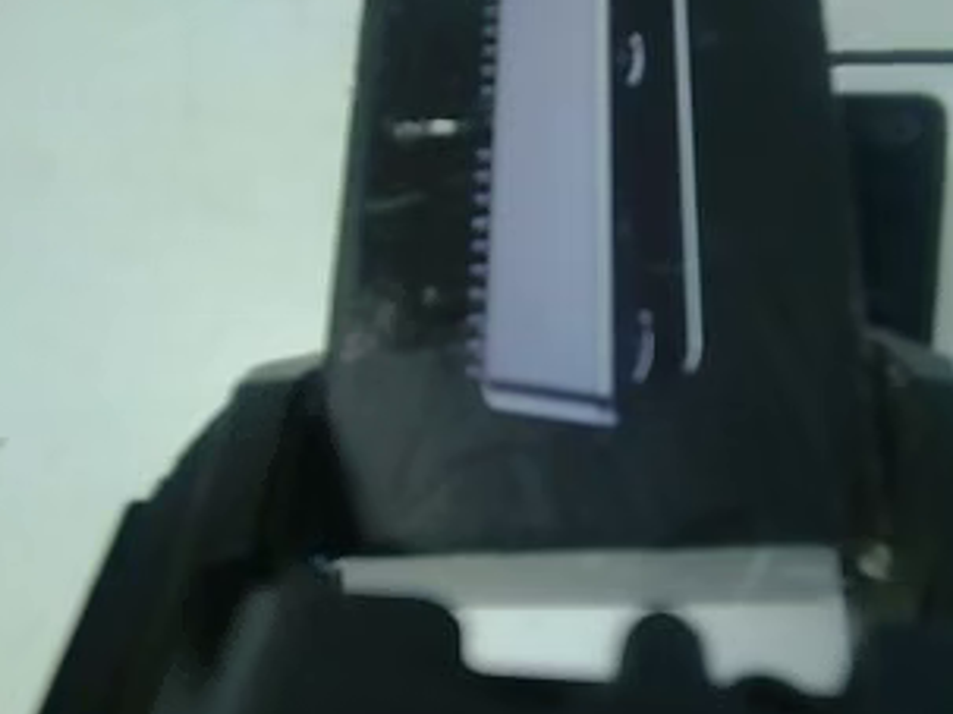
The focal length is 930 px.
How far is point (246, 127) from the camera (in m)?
0.262
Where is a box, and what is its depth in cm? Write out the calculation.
Location: (596, 341)
Edges: (349, 152), (837, 138)
Span in the image = sqrt((837 - 349)^2 + (152 - 138)^2) = 488 px
Real span ≈ 5.6 cm
Distance = focal length * real span / span in the image = 930 * 5.6 / 488 = 10.7 cm
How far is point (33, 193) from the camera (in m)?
0.270
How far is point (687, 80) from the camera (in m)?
0.108
